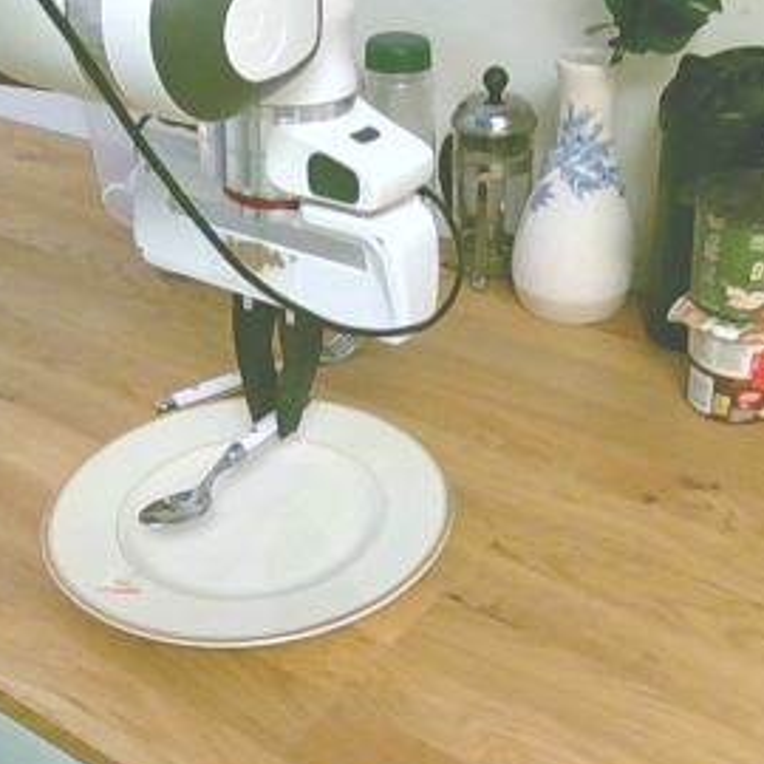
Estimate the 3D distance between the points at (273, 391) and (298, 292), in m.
0.090
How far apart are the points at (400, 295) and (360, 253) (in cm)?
3.3
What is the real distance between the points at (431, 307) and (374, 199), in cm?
8.1
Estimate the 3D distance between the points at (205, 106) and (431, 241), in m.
0.161
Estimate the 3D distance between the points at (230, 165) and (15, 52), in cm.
12.0
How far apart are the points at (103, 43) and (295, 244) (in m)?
0.173
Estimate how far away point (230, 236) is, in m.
0.647
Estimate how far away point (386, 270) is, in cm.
59.9
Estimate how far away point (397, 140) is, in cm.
59.9
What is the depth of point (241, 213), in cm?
63.8
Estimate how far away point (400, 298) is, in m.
0.606
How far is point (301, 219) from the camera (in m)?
0.615
